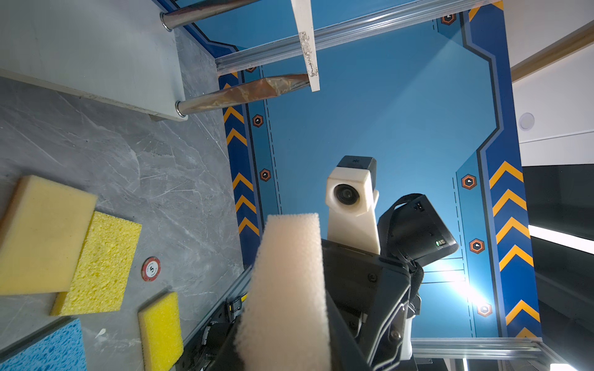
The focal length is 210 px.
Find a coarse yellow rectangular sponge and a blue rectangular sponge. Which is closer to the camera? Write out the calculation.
Coarse yellow rectangular sponge: at (97, 286), depth ≈ 28.6 cm
Blue rectangular sponge: at (54, 352), depth ≈ 23.8 cm
Comparison: 23.8 < 28.6
Answer: blue rectangular sponge
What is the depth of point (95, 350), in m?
0.288
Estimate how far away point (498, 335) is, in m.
0.677
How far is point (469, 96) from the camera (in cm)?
65.9
